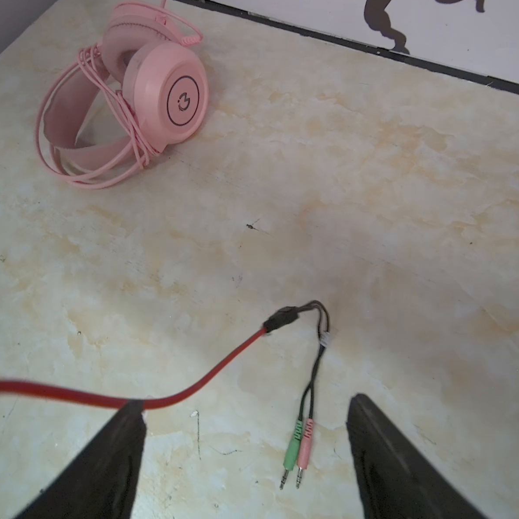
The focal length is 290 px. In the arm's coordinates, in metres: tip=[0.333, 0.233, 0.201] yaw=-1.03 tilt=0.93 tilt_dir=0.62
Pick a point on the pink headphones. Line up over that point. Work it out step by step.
Pink headphones: pixel (159, 101)
Spot straight below the gripper: (264, 402)
Offset right in the image ≈ -0.098 m
Offset up in the image ≈ 0.266 m
Image right, in the arm's axes = (cos(yaw), sin(yaw)) = (cos(-1.03), sin(-1.03)) = (0.515, -0.857)
Image up, in the arm's axes = (-sin(yaw), cos(yaw)) = (0.857, 0.515)
Move = offset right × image right + offset up × image up = -0.098 × (0.515, -0.857) + 0.266 × (0.857, 0.515) = (0.177, 0.221) m
New position = tip + move = (0.333, 0.233) + (0.177, 0.221) = (0.510, 0.454) m
Length of the move = √(0.177² + 0.221²) = 0.283 m
Lined up already (within 0.02 m)? 0.283 ≥ 0.02, so no
